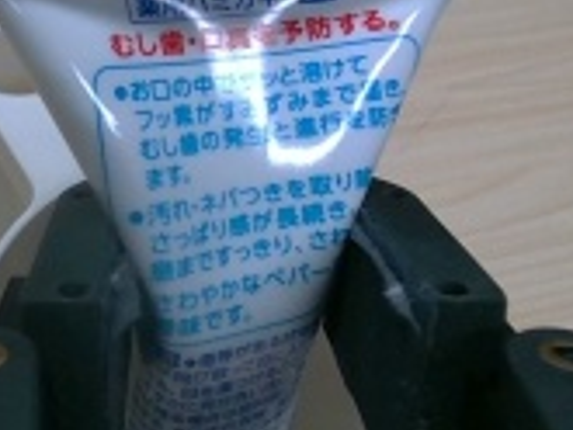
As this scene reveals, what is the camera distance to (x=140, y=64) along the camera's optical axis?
8.2 centimetres

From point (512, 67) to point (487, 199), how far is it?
9.0cm

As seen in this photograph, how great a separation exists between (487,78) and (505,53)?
0.025 metres

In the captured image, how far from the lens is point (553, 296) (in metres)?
0.278

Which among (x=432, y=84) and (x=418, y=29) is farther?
(x=432, y=84)

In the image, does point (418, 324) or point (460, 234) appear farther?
point (460, 234)

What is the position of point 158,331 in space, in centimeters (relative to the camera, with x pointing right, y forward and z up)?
(-1.5, 8.8, -1.4)

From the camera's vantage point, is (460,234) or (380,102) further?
(460,234)

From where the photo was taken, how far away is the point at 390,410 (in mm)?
84

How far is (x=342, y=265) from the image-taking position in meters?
0.095

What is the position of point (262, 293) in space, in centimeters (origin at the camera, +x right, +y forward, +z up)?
(-0.3, 9.0, -0.9)

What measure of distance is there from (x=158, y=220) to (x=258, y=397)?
26 mm

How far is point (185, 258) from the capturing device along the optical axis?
0.284 feet

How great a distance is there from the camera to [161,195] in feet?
0.279

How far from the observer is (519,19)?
15.37 inches

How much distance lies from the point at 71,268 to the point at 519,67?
0.320 meters

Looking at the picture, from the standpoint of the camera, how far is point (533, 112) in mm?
343
